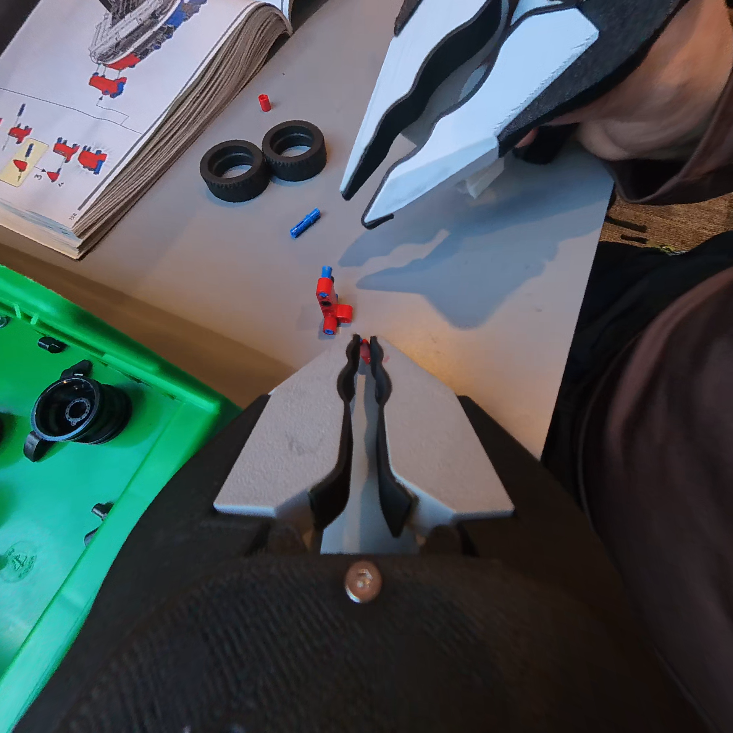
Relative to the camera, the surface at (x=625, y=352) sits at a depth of 23.8 centimetres.
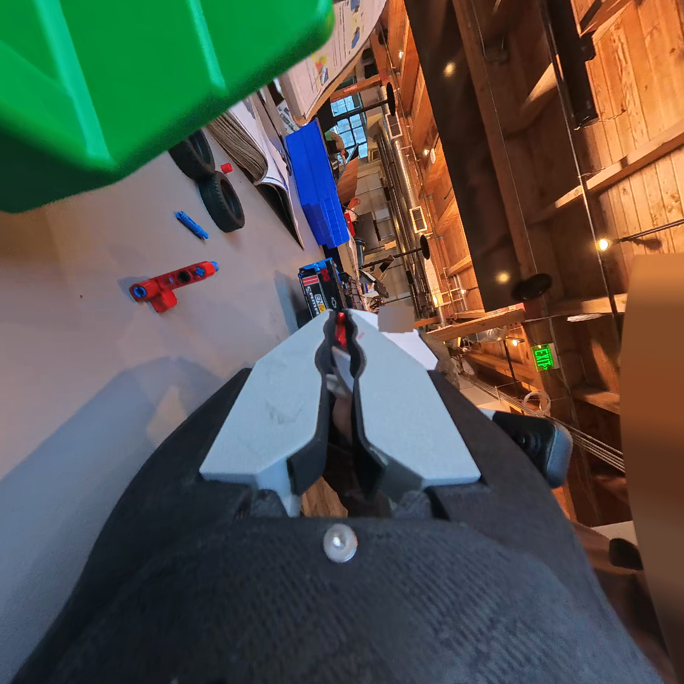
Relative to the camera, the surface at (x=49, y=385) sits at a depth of 8.3 centimetres.
